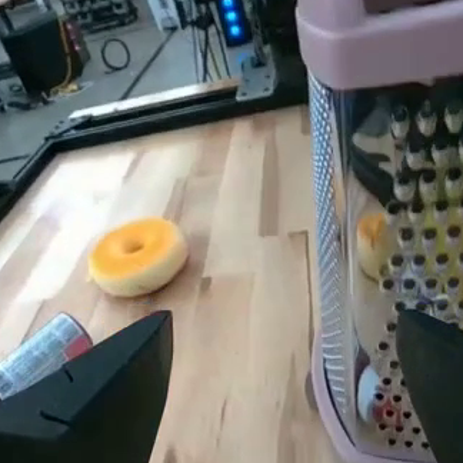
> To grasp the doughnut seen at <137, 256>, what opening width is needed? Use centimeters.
8.1 cm
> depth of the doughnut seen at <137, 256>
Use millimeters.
373 mm
